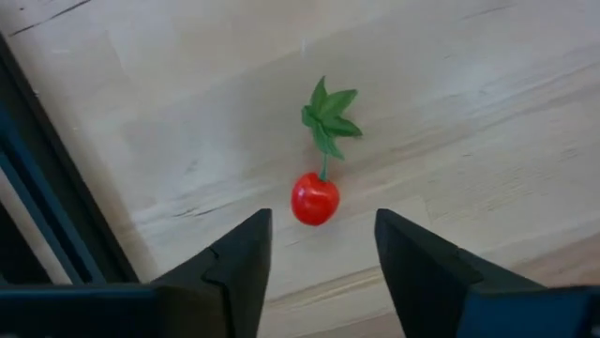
Prompt: What is the separation between the fingertips and the small red toy cherry @ column 314, row 199 in inches?
Response: 1.5 inches

